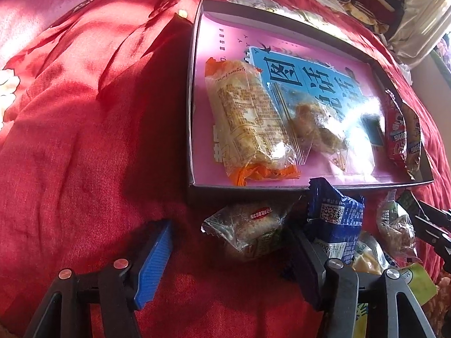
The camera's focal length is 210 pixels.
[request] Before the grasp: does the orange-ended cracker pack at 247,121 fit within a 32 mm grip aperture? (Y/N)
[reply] N
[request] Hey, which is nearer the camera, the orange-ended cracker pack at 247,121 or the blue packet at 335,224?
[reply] blue packet
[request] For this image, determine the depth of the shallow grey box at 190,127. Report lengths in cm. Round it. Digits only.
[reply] 11
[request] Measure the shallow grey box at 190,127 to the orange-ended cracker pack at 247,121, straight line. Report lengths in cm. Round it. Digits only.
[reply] 4
